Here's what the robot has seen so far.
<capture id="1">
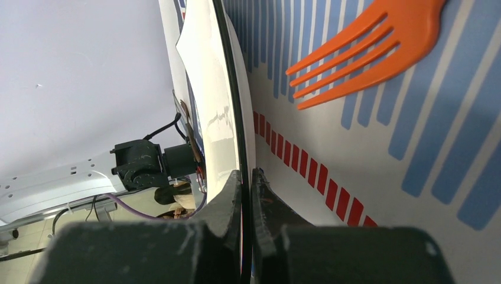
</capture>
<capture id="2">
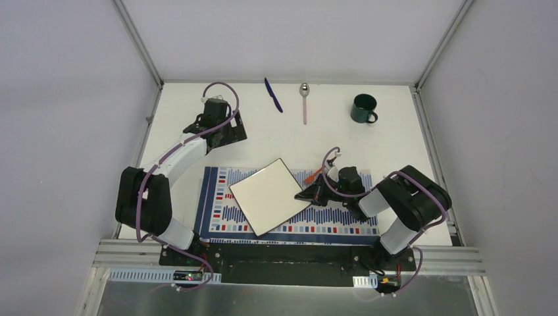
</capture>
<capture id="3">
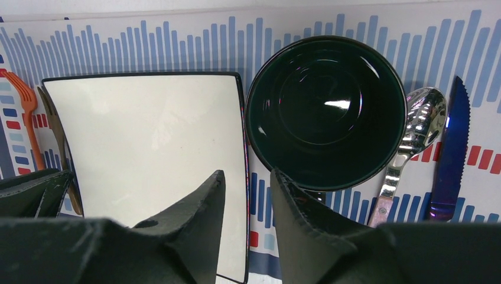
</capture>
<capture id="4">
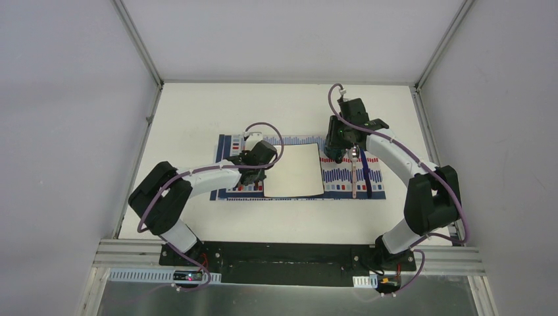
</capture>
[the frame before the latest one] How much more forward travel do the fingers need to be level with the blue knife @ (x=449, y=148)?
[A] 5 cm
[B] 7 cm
[A]

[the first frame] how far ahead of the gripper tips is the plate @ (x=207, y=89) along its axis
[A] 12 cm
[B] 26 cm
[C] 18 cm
[A]

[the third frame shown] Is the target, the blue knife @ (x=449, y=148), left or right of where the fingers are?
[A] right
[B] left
[A]

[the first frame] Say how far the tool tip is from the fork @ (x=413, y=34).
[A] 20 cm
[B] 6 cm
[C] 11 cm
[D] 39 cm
[C]

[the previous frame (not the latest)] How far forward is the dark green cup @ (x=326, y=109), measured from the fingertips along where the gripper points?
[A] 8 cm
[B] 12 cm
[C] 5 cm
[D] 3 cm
[A]

